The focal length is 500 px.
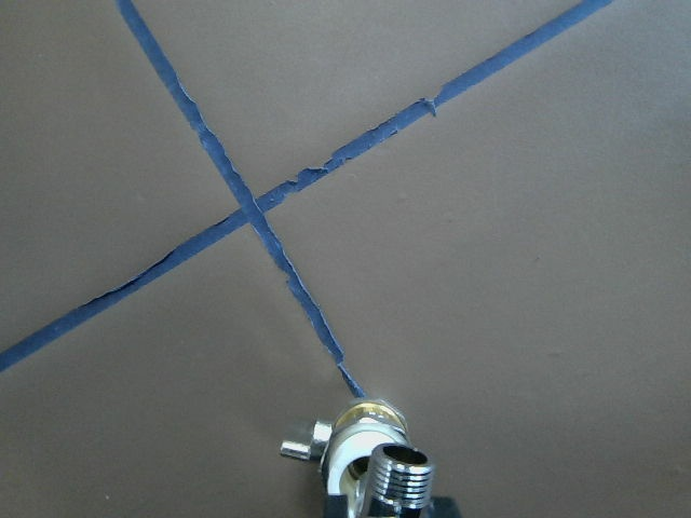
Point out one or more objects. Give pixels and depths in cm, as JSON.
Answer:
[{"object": "pipe", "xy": [400, 480], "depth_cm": 13.7}]

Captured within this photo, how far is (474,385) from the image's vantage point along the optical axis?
28.9cm

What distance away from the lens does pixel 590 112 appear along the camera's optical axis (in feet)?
1.00

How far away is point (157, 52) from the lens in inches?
12.46

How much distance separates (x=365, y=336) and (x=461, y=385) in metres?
0.06

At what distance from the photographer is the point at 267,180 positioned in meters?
0.30

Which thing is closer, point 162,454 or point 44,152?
point 162,454

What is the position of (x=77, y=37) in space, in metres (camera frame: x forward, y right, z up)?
(0.319, -0.173, 0.141)

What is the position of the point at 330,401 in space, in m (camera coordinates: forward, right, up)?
(0.290, -0.009, -0.084)

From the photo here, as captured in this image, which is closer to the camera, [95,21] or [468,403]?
[468,403]

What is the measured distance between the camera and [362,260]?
299 millimetres

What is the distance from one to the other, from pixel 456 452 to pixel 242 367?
0.436 feet

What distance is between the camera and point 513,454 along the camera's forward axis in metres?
0.28

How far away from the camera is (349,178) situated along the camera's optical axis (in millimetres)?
304

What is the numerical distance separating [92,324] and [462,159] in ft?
0.80

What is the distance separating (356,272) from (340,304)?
0.071 feet

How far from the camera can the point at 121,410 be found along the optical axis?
0.964 ft
